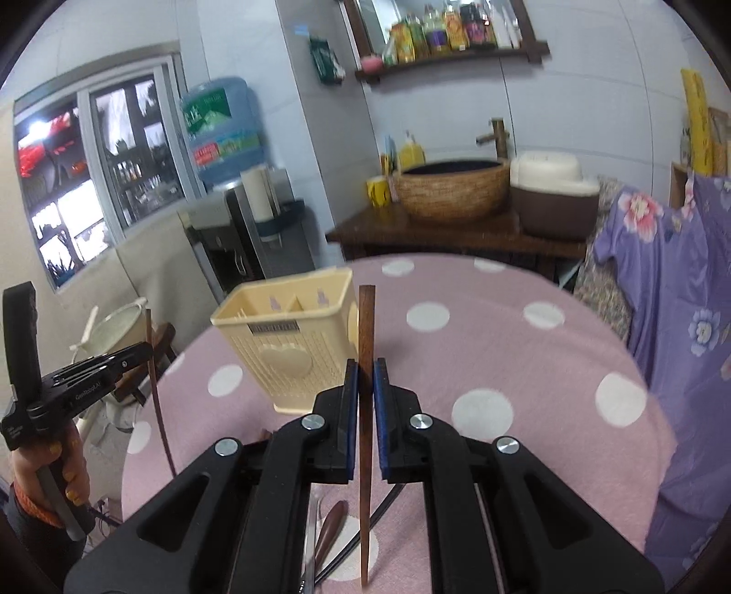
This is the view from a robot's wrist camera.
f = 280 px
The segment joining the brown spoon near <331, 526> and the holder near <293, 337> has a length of 18.5 cm.
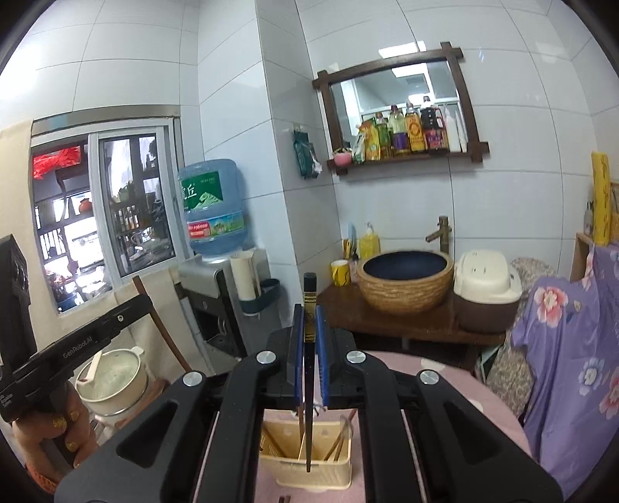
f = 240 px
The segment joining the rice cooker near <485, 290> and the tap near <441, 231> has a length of 42.9 cm.
